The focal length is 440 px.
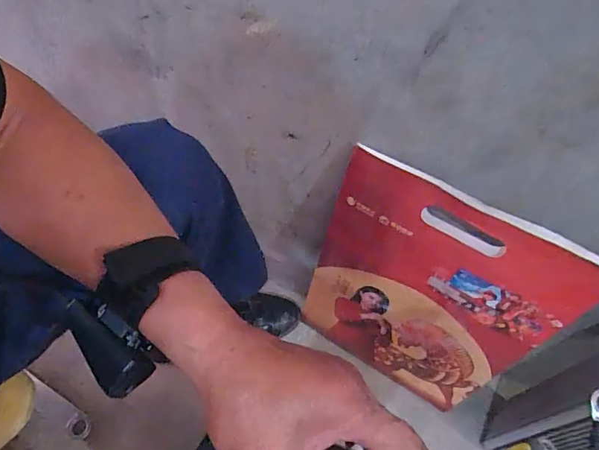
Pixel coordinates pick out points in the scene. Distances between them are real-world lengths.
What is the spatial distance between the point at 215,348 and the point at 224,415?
0.116ft

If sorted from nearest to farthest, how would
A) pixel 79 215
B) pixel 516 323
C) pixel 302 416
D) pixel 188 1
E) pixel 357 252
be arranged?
pixel 302 416, pixel 79 215, pixel 188 1, pixel 516 323, pixel 357 252

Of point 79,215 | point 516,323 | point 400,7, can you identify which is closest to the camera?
point 79,215

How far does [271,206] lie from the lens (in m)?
0.61

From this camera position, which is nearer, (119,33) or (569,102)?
(569,102)

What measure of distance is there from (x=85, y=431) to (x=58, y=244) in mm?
527

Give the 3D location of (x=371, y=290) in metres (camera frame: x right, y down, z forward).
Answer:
(0.098, 0.091, 0.613)

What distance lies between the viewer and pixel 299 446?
223 mm

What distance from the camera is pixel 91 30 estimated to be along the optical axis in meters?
0.47

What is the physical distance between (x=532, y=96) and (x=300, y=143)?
23.1 centimetres

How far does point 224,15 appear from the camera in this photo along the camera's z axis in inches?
15.99

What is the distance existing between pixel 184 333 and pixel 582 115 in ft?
1.16

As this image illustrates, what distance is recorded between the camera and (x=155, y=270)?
262 mm

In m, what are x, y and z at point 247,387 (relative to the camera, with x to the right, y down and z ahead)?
(-0.028, 0.088, 0.234)

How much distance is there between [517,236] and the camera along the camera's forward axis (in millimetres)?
444

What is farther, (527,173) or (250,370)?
(527,173)

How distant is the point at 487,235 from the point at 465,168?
0.240 ft

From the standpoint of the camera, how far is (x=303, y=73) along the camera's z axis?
1.398 feet

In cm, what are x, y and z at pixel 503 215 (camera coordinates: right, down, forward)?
(19.4, -0.9, 43.7)

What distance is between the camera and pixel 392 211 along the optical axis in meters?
0.50

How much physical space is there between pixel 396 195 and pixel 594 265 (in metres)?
0.19

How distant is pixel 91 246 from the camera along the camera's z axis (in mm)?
261

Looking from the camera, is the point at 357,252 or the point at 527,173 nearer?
the point at 527,173
